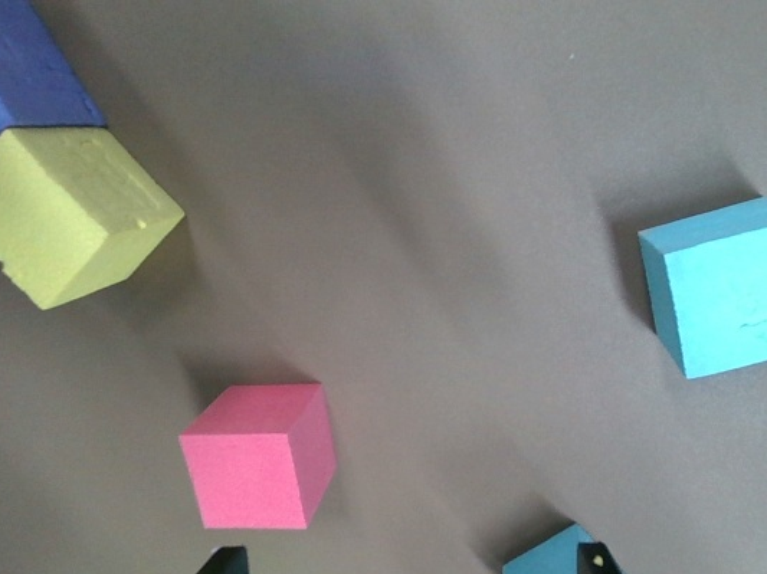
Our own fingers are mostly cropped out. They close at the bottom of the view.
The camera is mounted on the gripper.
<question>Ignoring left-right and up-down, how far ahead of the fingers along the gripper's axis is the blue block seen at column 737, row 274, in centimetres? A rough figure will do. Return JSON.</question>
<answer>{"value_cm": 7}</answer>
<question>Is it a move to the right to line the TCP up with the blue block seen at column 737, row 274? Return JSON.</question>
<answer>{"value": true}</answer>
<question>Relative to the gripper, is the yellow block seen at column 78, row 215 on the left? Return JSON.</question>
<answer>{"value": true}</answer>
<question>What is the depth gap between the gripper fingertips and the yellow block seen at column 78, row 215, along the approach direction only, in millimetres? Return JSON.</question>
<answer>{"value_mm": 93}</answer>
